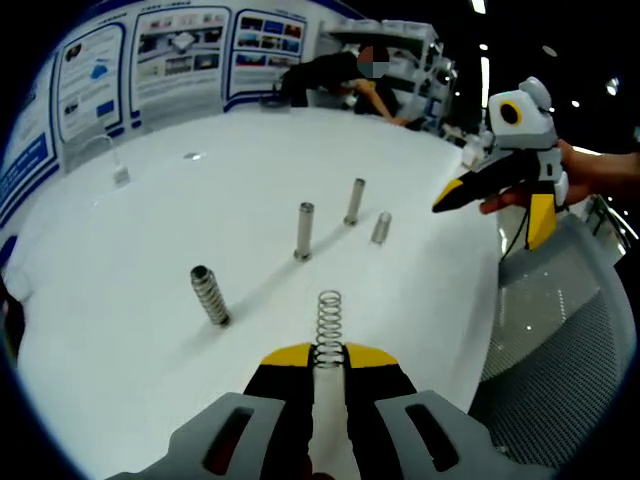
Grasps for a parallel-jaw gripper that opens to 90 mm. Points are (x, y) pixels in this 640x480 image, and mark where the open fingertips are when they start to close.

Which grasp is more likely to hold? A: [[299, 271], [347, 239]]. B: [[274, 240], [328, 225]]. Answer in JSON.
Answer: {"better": "B", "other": "misses"}

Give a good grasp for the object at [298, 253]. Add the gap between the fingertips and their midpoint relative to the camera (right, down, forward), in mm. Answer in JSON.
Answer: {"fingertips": [[285, 232], [322, 236]], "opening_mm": 33, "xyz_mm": [-17, -10, 189]}

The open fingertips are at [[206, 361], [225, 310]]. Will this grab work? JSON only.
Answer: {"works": false, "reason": "finger_hits_object"}

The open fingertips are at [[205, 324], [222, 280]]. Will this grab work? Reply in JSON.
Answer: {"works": true}

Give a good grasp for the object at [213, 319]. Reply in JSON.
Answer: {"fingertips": [[188, 312], [236, 289]]}

